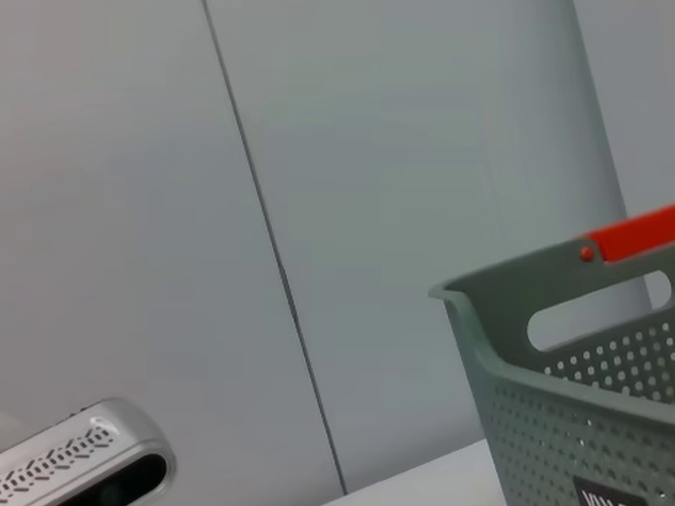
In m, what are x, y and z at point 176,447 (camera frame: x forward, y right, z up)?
(0.804, -0.142, -0.172)

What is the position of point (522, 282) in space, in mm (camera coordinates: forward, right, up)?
(556, 118, -19)

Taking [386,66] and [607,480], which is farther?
[386,66]

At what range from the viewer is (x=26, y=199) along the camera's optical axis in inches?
30.21

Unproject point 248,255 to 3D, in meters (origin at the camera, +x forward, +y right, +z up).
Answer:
(0.818, -0.082, -0.002)

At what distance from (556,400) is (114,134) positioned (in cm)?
52.2

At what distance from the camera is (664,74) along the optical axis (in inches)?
30.11

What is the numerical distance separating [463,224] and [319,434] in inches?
9.68

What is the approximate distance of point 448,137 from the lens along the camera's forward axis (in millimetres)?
864

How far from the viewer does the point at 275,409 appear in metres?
0.827

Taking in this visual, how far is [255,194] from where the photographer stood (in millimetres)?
818

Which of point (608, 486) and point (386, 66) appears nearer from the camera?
point (608, 486)

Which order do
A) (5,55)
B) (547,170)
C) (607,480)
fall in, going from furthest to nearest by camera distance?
(547,170) > (5,55) > (607,480)

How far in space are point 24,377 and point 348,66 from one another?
1.305ft

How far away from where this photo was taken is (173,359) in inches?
31.60

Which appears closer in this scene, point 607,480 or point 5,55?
point 607,480

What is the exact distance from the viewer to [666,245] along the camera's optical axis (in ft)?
1.912

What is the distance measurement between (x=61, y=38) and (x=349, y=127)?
0.865 feet

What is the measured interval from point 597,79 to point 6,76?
0.546 m

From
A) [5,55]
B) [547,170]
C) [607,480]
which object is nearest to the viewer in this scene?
[607,480]

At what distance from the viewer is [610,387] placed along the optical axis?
576 mm

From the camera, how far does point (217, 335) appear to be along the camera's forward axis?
2.665 ft

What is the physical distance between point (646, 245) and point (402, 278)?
1.023ft
